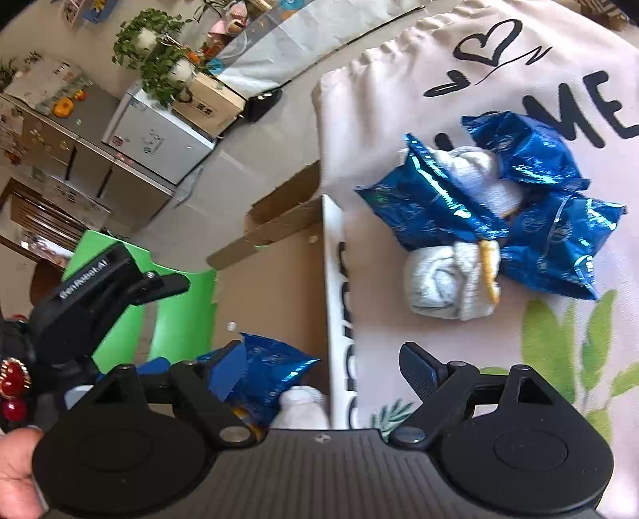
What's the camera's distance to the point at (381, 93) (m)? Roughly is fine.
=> ~0.31 m.
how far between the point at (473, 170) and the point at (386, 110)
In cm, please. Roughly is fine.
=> ~16 cm.
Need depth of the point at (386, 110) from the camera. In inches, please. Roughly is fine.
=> ~12 in.
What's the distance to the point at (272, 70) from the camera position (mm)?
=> ~1332 mm.
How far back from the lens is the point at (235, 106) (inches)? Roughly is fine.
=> ~57 in.
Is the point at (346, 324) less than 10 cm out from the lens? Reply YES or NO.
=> NO.
